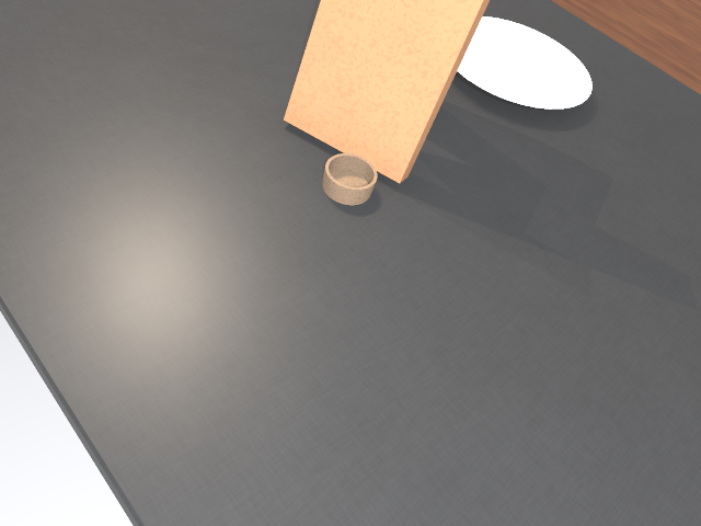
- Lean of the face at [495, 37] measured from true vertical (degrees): 66 degrees
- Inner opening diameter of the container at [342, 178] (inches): 1.5 inches
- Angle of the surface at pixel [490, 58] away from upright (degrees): 90 degrees
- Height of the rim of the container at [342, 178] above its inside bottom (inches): 0.6 inches
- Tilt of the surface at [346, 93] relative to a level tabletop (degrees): 73 degrees
